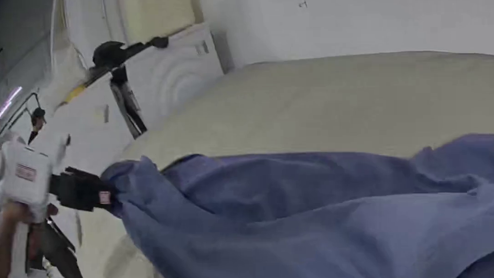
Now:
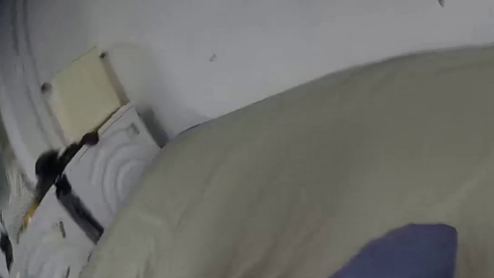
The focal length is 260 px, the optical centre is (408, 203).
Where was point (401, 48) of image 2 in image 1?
[483, 48]
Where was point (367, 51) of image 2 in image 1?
[451, 41]
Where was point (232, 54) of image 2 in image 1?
[322, 6]
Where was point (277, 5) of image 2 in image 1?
out of view
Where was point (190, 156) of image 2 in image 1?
[263, 84]
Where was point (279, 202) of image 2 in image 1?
[372, 136]
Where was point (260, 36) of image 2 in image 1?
out of view
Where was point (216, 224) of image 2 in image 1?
[301, 140]
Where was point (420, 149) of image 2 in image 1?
out of view
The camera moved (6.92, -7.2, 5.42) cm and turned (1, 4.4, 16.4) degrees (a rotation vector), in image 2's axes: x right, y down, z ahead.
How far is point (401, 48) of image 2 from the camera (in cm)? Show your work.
Same point in image 1: (483, 48)
Lens distortion: too large to triangulate
Estimated depth ≈ 84.5 cm
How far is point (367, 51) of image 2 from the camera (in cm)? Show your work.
Same point in image 1: (451, 41)
Lens distortion: too large to triangulate
Estimated depth ≈ 85.3 cm
